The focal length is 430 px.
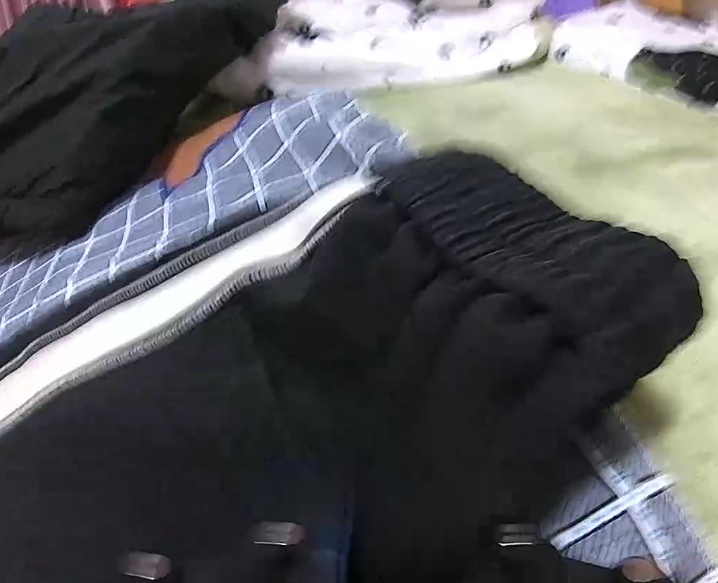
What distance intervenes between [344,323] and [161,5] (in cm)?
48.4

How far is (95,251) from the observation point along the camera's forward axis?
331 millimetres

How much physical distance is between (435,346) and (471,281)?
2.3cm

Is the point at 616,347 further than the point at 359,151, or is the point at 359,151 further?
the point at 359,151

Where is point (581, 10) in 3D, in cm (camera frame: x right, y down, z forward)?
(47.8, -66.4, 74.4)

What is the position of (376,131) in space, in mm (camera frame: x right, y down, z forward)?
(11, -119, 308)

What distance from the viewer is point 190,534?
105 mm

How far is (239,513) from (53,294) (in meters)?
0.292

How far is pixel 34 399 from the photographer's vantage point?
17.1 cm

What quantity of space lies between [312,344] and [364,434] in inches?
1.48

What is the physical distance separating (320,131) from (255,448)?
0.282m

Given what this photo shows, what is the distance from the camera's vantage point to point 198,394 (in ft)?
0.465

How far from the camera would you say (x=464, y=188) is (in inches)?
6.21

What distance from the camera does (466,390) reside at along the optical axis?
112 mm

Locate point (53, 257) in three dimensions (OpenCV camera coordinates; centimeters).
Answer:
(-29.8, -4.2, 34.7)

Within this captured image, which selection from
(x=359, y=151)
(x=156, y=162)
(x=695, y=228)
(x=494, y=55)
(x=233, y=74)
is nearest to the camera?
(x=695, y=228)

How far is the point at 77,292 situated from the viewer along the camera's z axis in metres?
0.285

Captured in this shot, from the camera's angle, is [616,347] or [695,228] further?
[695,228]

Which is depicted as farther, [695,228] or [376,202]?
[695,228]

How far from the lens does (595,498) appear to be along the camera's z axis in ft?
0.333

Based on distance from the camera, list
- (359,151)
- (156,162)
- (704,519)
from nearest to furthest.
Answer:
1. (704,519)
2. (359,151)
3. (156,162)

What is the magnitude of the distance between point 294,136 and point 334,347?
0.891ft

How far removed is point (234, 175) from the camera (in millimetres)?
365
